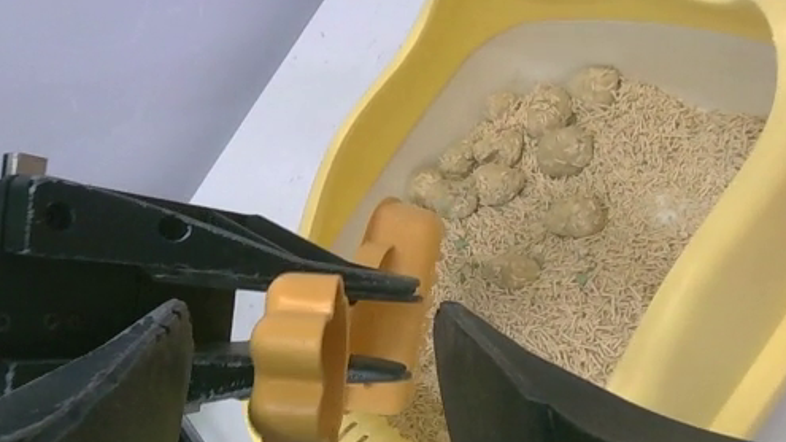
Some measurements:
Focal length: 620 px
Is the litter box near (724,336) less than 0.1 m from where the fingers end? no
